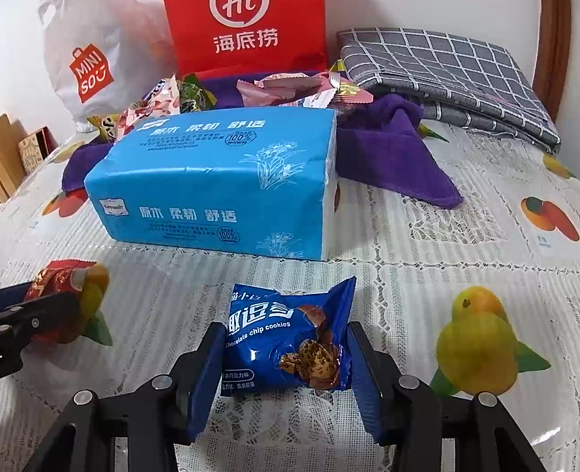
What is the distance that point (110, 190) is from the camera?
0.143 meters

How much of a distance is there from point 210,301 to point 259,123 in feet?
0.337

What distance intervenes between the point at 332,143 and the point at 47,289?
191 mm

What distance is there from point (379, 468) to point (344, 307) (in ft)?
0.235

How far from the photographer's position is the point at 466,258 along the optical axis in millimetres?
147

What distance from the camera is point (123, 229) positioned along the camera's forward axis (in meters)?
0.166

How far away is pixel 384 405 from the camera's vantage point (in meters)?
0.064

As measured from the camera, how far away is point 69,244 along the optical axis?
0.183 metres

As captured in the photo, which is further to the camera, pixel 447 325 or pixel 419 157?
pixel 419 157

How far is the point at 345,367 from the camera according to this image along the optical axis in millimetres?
99

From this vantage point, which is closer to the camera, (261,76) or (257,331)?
(257,331)

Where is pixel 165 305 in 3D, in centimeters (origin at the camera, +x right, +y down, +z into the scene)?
(-6.9, 3.7, 13.9)

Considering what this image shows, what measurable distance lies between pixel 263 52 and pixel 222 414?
0.414 metres

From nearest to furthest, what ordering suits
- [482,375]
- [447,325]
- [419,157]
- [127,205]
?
[482,375] → [447,325] → [127,205] → [419,157]

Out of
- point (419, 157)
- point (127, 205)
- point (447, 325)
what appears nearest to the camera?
point (447, 325)

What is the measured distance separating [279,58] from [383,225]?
0.308m

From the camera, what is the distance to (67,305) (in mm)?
119

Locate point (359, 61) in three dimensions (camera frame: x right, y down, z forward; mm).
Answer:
(88, -224, 296)

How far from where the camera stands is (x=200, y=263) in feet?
0.519

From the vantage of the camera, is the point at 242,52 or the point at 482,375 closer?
the point at 482,375

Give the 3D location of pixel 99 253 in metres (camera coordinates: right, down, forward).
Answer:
(-0.141, 0.010, 0.171)

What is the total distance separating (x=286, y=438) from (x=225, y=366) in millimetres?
39

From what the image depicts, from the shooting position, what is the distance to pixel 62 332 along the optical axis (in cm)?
11.5
